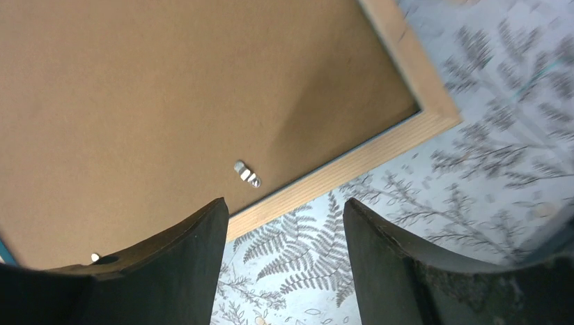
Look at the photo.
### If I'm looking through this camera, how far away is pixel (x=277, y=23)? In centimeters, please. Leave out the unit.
18.8

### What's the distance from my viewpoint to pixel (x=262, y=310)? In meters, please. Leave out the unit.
0.250

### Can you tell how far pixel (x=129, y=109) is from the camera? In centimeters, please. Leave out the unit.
23.2

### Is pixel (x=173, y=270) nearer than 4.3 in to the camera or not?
yes

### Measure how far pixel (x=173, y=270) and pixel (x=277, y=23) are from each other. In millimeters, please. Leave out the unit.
160

